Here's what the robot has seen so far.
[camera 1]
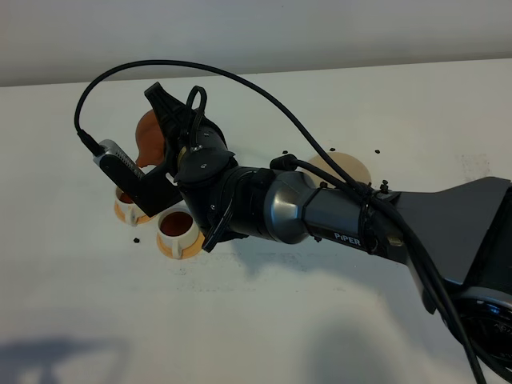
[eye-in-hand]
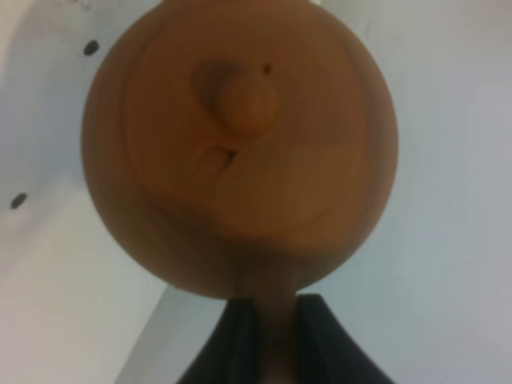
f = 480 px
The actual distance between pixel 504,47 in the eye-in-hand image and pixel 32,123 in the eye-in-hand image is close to 14.6 inches.
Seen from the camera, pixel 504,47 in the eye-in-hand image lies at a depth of 15.8 inches.
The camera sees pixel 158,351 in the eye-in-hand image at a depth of 17.2 inches.
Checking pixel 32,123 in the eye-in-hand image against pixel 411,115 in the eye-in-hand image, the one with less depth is pixel 32,123 in the eye-in-hand image.
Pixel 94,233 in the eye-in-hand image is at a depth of 11.5 inches.
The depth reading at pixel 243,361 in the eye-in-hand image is 3.4 inches.
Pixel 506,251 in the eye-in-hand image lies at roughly 17.2 inches from the camera.
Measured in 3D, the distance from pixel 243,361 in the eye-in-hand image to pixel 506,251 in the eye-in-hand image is 16.4 inches.
